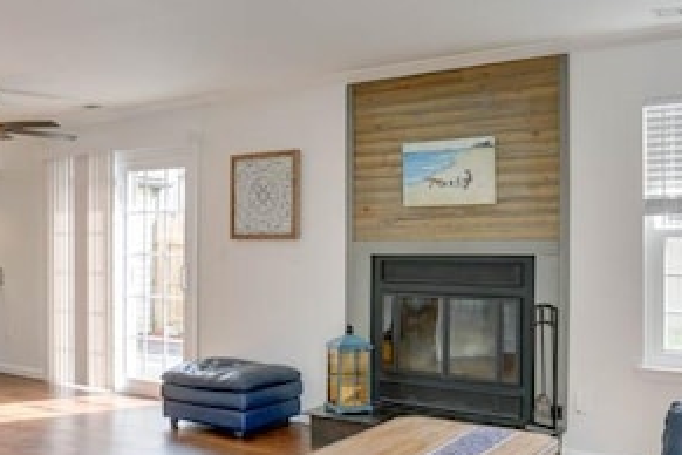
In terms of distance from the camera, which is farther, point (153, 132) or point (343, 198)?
point (153, 132)

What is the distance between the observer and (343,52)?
15.5 feet

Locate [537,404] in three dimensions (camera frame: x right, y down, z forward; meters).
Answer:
(1.18, 1.06, 4.60)

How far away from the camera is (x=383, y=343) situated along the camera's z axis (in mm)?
5240

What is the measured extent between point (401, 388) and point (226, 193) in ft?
6.92

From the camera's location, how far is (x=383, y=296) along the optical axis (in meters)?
5.27

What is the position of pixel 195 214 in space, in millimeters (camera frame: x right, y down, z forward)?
(-1169, -103, 6304)

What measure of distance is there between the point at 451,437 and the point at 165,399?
2.69 meters

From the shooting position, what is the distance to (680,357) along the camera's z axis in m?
4.18

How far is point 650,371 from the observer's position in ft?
13.9

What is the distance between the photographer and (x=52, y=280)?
7208 millimetres

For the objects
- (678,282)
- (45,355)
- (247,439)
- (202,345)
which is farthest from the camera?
(45,355)

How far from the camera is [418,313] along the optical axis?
16.9ft

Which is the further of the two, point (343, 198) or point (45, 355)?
point (45, 355)

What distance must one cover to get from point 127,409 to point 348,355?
2.05m

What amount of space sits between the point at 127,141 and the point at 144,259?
103 centimetres

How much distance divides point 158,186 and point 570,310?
3735 millimetres

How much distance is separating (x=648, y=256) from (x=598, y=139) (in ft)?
2.35

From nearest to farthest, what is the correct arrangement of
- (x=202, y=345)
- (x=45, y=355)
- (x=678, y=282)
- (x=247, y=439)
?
(x=678, y=282)
(x=247, y=439)
(x=202, y=345)
(x=45, y=355)

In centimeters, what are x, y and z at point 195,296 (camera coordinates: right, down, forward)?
(-117, 56, 629)

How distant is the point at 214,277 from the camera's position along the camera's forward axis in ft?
20.3

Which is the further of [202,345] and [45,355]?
[45,355]

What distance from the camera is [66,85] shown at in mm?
5679
